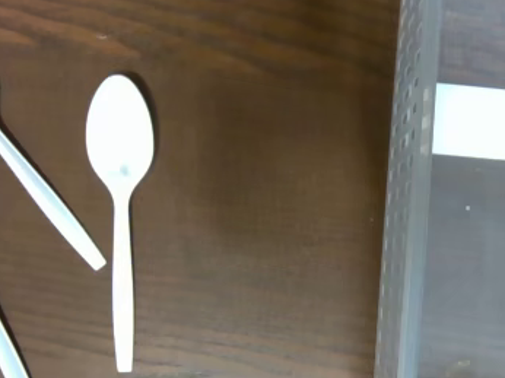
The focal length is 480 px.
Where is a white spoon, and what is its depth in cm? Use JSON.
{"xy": [121, 139], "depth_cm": 27.7}
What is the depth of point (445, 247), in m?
0.298
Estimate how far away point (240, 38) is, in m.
0.288
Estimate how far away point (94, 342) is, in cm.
27.6
